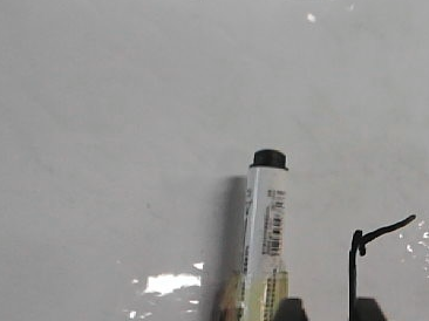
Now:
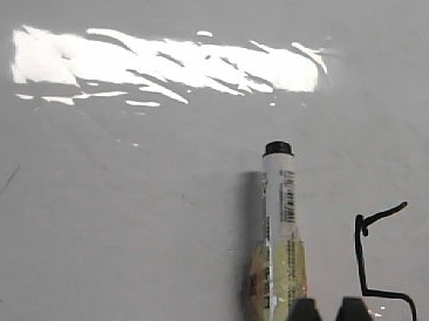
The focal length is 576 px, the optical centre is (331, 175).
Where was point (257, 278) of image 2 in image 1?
[228, 315]
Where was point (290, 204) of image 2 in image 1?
[275, 233]
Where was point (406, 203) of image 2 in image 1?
[414, 216]
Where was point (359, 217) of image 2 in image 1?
[357, 233]
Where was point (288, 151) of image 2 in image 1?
[281, 164]
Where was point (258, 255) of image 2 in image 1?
[232, 288]
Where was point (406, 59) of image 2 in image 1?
out of view
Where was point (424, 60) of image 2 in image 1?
out of view
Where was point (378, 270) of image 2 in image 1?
[371, 295]
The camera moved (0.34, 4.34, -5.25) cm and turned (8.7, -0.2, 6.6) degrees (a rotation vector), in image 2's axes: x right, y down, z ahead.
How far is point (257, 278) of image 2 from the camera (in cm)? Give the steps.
Match in image 1: (228, 315)
Lens distortion: small
With the camera's turn undone = (228, 315) rotated by (-8.7, 0.2, -6.6) degrees = (248, 423)
Shift in y = 423 - 278 = 145 px
Pixels from centre = 423 - 175 = 248 px
Depth = (focal length * move down - pixels from centre * move ahead) / shift = (576 * 4.34 - 248 * (-5.25)) / 145 = (2499.84 - (-1302)) / 145 = 3801.84 / 145 = 26.2 cm
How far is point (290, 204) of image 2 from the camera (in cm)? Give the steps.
Match in image 1: (275, 233)
Lens distortion: small
With the camera's turn undone = (275, 233) rotated by (-8.7, 0.2, -6.6) degrees = (288, 329)
Shift in y = 329 - 204 = 125 px
Pixels from centre = 329 - 175 = 154 px
Depth = (focal length * move down - pixels from centre * move ahead) / shift = (576 * 4.34 - 154 * (-5.25)) / 125 = (2499.84 - (-808.5)) / 125 = 3308.34 / 125 = 26.5 cm
